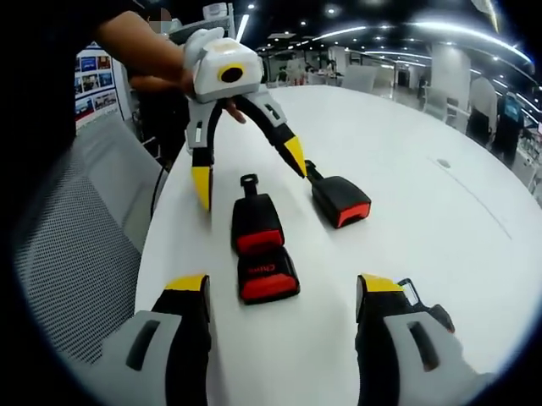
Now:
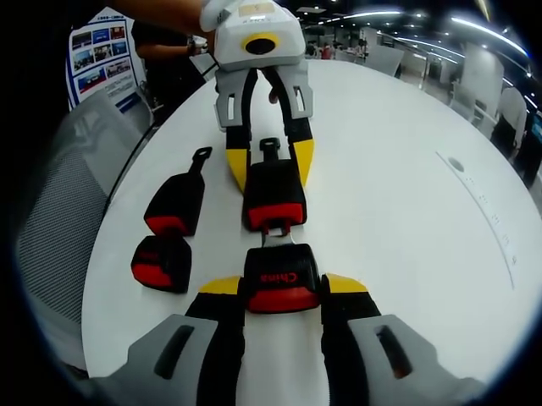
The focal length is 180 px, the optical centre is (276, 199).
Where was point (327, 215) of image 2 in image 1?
[373, 213]
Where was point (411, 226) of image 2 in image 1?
[424, 211]
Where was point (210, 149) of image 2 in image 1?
[254, 175]
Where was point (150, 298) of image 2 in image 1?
[255, 311]
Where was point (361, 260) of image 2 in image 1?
[404, 235]
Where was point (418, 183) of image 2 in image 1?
[419, 183]
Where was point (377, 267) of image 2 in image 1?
[414, 238]
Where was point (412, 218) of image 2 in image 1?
[423, 206]
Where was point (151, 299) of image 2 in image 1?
[257, 312]
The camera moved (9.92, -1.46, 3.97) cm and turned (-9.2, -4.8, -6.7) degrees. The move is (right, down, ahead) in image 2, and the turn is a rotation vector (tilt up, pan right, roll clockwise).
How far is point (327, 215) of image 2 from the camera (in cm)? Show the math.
Same point in image 1: (373, 213)
Lens distortion: too large to triangulate
Depth ≈ 16.7 cm
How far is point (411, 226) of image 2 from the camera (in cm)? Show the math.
Same point in image 1: (424, 211)
Lens distortion: too large to triangulate
Depth ≈ 14.7 cm
